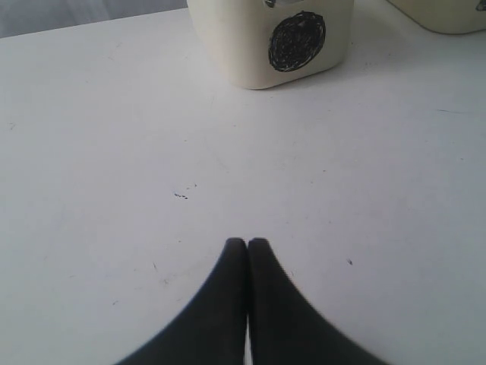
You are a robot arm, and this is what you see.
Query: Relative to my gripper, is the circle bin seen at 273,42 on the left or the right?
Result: Right for the circle bin seen at 273,42.
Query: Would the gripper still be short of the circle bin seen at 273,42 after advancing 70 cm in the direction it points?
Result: no
